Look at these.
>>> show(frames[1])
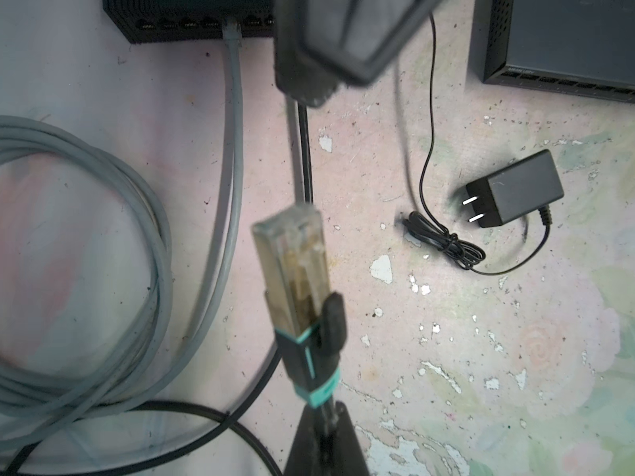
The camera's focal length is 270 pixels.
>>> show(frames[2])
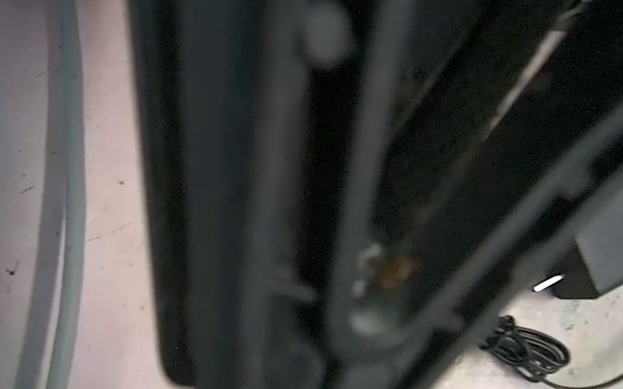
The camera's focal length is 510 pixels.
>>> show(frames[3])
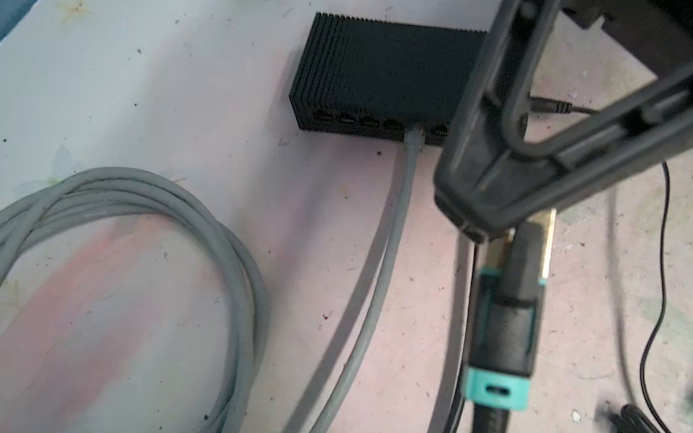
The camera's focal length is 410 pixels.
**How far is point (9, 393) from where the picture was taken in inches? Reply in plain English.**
Close to 9.5 inches.

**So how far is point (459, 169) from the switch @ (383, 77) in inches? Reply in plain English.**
Approximately 7.8 inches.

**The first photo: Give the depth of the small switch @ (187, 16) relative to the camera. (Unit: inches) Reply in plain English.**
That's 7.4 inches.

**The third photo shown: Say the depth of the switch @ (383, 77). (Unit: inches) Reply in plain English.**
I'd say 10.1 inches.

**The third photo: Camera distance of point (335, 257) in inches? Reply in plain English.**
Point (335, 257) sits about 9.5 inches away.

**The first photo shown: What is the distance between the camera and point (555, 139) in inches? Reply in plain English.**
Roughly 8.6 inches from the viewpoint.

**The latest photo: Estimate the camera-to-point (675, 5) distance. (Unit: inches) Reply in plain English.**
Its depth is about 3.0 inches.

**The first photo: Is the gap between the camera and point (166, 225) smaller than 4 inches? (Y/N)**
N

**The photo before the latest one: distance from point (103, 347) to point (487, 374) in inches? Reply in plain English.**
Straight line: 6.0 inches.

